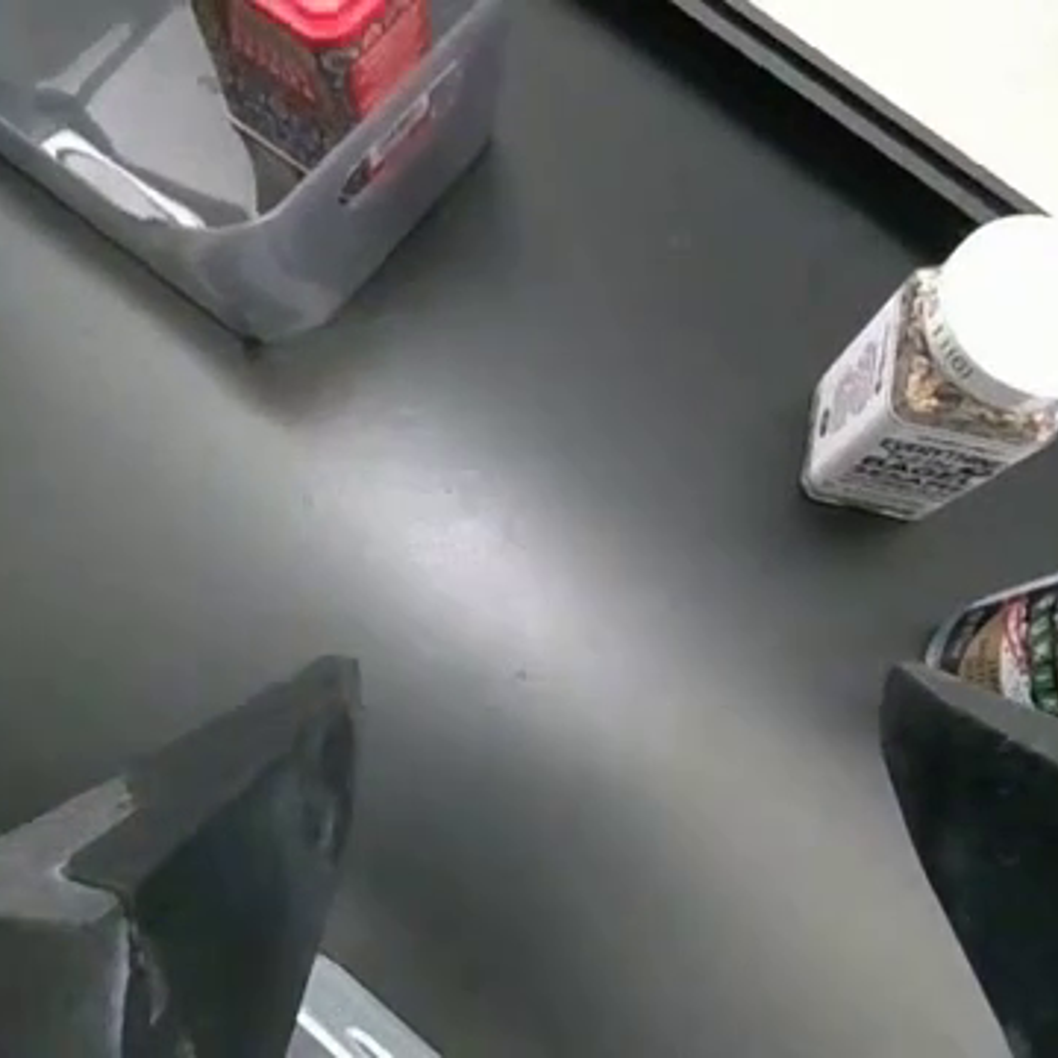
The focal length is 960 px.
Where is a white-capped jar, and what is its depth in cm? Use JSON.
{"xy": [965, 365], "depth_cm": 21.5}
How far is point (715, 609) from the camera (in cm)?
30.1
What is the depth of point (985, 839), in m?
0.086
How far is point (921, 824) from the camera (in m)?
0.097
